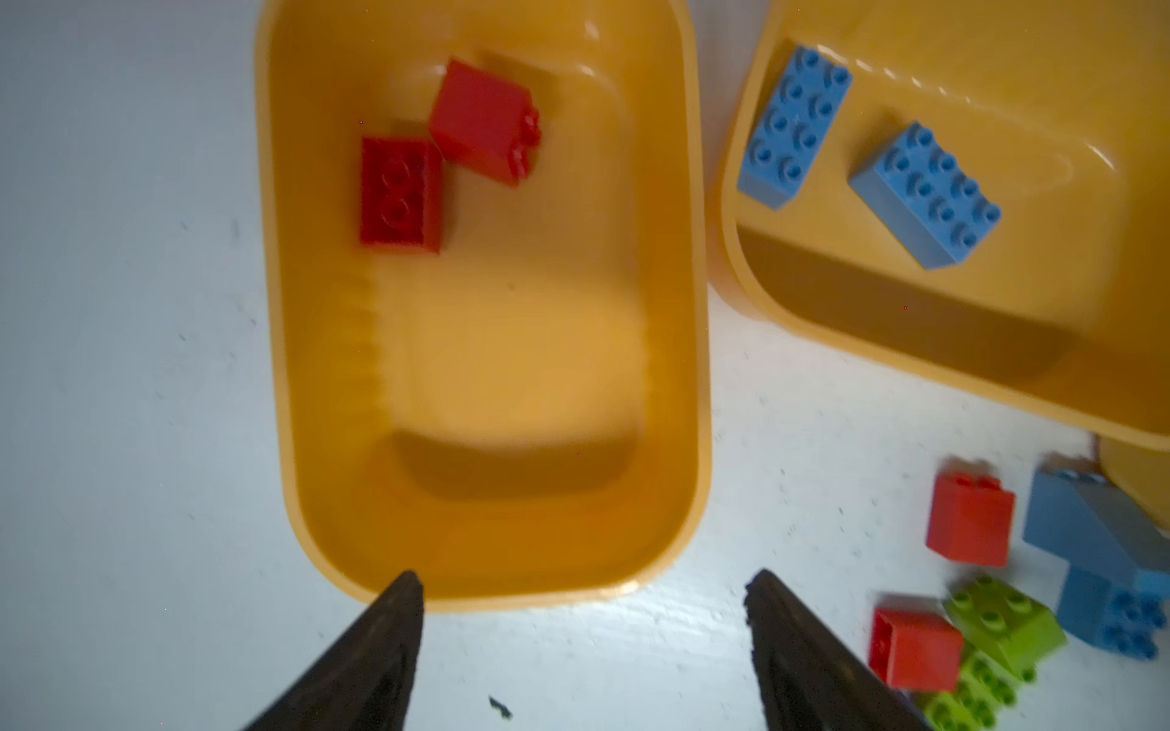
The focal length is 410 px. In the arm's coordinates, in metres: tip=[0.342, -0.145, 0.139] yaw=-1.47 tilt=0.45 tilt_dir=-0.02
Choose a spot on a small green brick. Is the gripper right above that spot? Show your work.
Small green brick: pixel (1005, 622)
Going straight down, the gripper lands at: (565, 454)
Gap right in the image ≈ 0.223 m
Gap up in the image ≈ -0.081 m
Image right, in the arm's axes = (cos(yaw), sin(yaw)) = (cos(-1.47), sin(-1.47)) = (0.101, -0.995)
Image up, in the arm's axes = (-sin(yaw), cos(yaw)) = (0.995, 0.101)
Move = gap right × image right + gap up × image up = 0.223 × (0.101, -0.995) + (-0.081) × (0.995, 0.101) = (-0.058, -0.230) m
New position = tip + move = (0.342, -0.145) + (-0.058, -0.230) = (0.284, -0.375) m
Length of the move = √((-0.058)² + (-0.230)²) = 0.237 m
Lined up (within 0.02 m)? 0.237 ≥ 0.02, so no
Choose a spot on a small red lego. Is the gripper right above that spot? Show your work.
Small red lego: pixel (969, 534)
Going straight down, the gripper lands at: (565, 454)
Gap right in the image ≈ 0.214 m
Gap up in the image ≈ -0.042 m
Image right, in the arm's axes = (cos(yaw), sin(yaw)) = (cos(-1.47), sin(-1.47)) = (0.101, -0.995)
Image up, in the arm's axes = (-sin(yaw), cos(yaw)) = (0.995, 0.101)
Move = gap right × image right + gap up × image up = 0.214 × (0.101, -0.995) + (-0.042) × (0.995, 0.101) = (-0.020, -0.217) m
New position = tip + move = (0.342, -0.145) + (-0.020, -0.217) = (0.322, -0.362) m
Length of the move = √((-0.020)² + (-0.217)²) = 0.218 m
Lined up (within 0.02 m)? 0.218 ≥ 0.02, so no
